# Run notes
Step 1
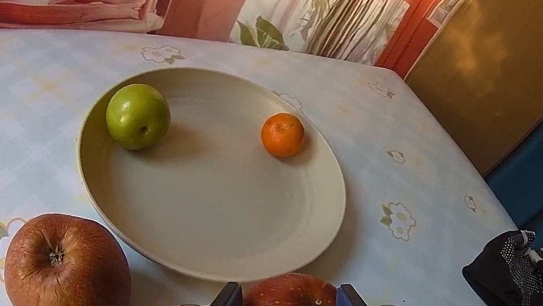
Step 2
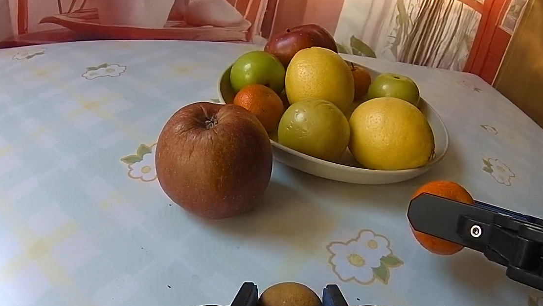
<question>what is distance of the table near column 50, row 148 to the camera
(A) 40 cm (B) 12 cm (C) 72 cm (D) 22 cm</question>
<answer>(D)</answer>
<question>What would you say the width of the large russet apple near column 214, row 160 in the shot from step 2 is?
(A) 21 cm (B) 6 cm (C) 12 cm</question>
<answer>(B)</answer>
